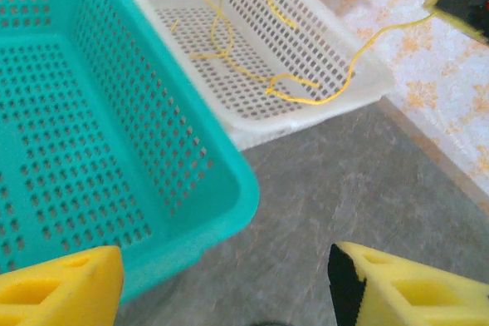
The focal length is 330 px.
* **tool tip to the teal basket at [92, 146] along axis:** 20.5 centimetres.
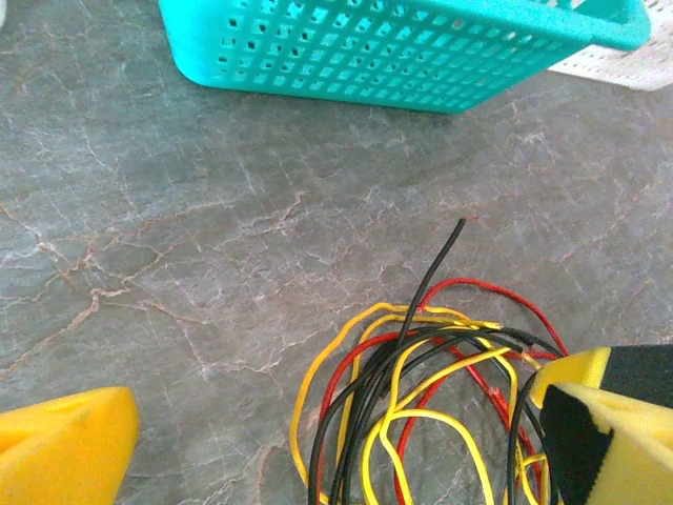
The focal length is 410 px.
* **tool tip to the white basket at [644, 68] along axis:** 33.0 centimetres.
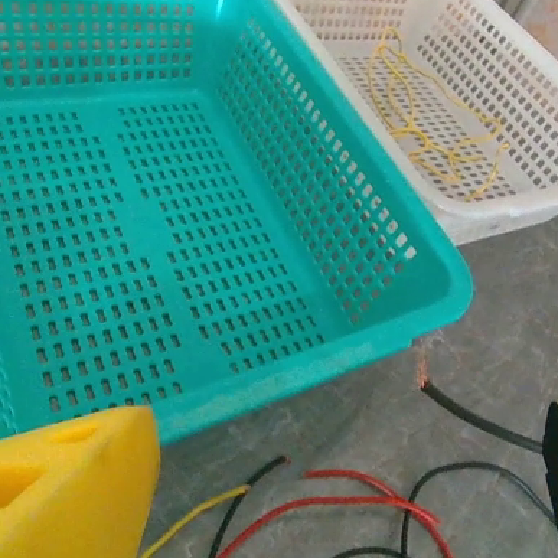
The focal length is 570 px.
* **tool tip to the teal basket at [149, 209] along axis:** 29.7 centimetres.
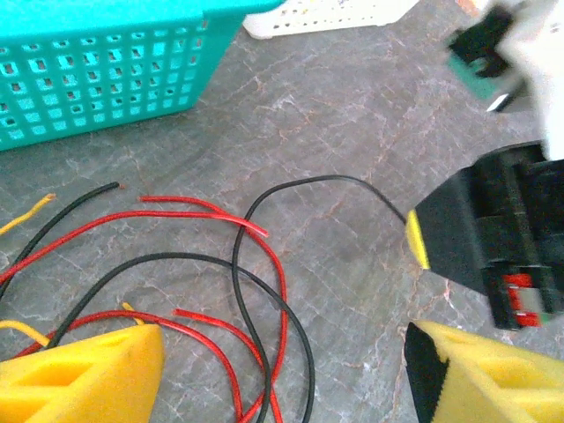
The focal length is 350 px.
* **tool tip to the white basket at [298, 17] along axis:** 26.9 centimetres.
